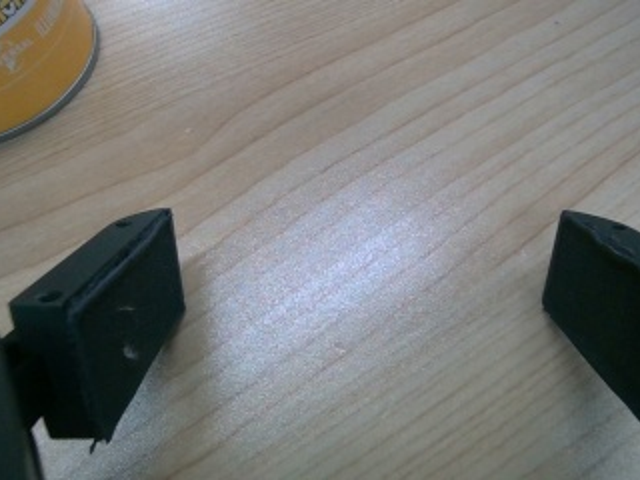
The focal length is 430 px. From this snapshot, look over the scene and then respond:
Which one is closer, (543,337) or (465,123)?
(543,337)

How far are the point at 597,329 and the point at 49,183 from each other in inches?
4.98

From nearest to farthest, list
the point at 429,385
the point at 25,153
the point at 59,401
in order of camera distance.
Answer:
the point at 59,401 → the point at 429,385 → the point at 25,153

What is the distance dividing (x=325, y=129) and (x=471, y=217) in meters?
0.04

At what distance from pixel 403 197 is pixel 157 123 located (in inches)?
2.75

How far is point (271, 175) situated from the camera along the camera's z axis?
0.11 meters

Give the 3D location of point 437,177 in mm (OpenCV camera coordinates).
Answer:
(30, -16, 112)

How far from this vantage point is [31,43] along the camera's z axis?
0.11 m

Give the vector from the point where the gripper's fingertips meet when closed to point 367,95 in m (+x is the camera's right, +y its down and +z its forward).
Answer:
(-0.001, -0.048, 0.011)

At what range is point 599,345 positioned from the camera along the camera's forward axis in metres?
0.07

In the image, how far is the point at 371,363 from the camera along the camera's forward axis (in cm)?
9.3

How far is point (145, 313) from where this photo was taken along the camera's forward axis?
7.6 centimetres

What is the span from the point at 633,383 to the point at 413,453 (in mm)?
42

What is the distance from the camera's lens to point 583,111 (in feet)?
0.39

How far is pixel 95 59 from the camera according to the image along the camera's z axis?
0.13 meters

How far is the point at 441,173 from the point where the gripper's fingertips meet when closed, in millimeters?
30

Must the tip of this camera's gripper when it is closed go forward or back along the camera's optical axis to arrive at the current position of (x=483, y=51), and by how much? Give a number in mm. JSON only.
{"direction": "forward", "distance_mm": 18}

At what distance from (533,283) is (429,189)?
0.03m

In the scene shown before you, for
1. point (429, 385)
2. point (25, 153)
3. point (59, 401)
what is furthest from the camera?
point (25, 153)

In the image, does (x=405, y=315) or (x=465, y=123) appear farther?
(x=465, y=123)

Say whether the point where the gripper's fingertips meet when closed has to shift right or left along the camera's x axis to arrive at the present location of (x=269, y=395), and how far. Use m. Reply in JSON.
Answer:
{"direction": "left", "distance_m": 0.025}

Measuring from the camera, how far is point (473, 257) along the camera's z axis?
102mm

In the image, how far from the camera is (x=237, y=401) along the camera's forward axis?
0.09 meters

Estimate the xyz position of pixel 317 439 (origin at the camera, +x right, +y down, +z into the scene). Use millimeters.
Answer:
(-1, 40, 87)

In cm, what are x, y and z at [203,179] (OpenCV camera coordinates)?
(-3.0, -1.6, 11.2)

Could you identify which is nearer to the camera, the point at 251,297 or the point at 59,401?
the point at 59,401

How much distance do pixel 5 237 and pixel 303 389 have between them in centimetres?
8.0
